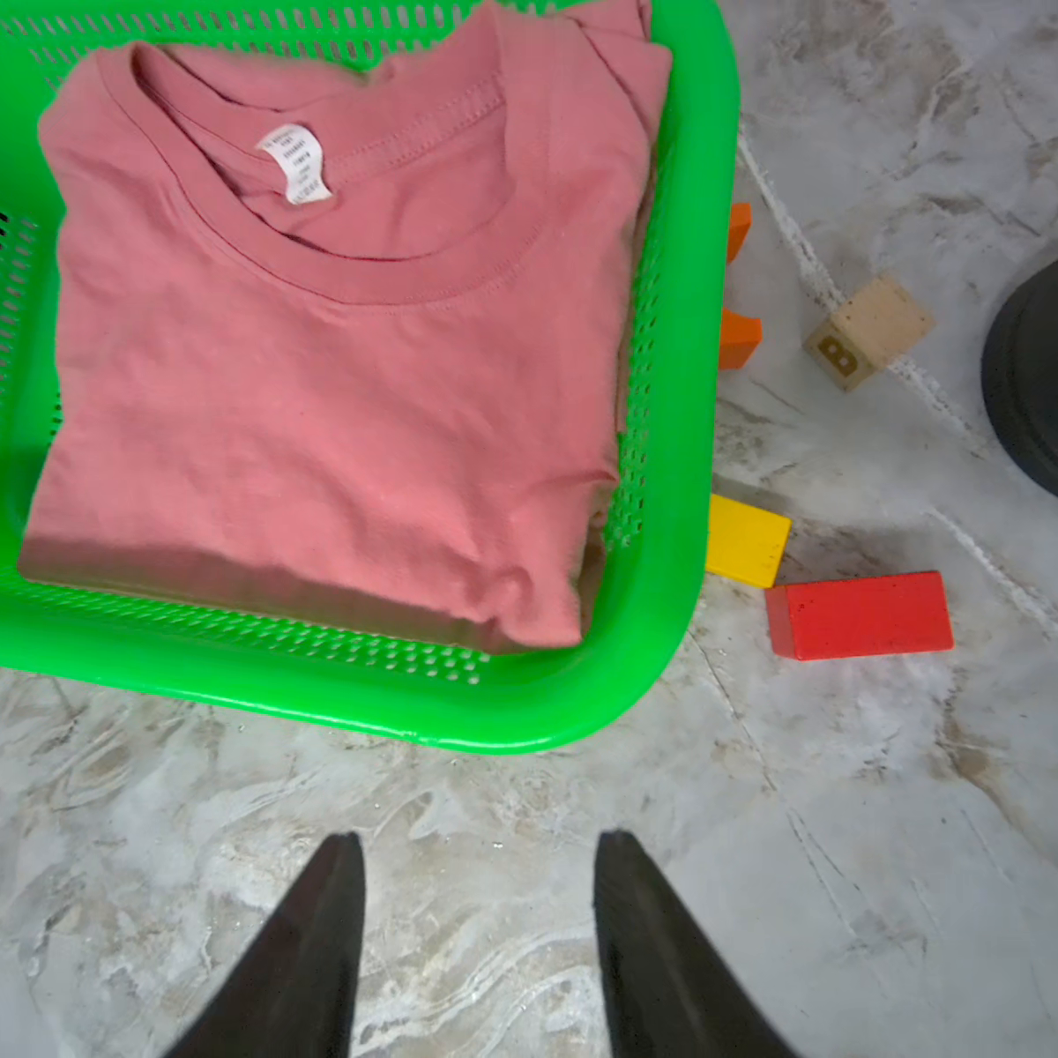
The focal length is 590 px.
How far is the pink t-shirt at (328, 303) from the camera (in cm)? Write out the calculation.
Real span: about 21.1 cm
Opposite edges: (289, 616), (357, 74)
Apparent span = sqrt((357 - 289)^2 + (616 - 74)^2) = 546 px
Depth = focal length * real span / apparent span = 590 * 21.1 / 546 = 22.8 cm
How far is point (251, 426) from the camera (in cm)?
25.5
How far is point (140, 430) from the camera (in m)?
0.26
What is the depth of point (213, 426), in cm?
25.8
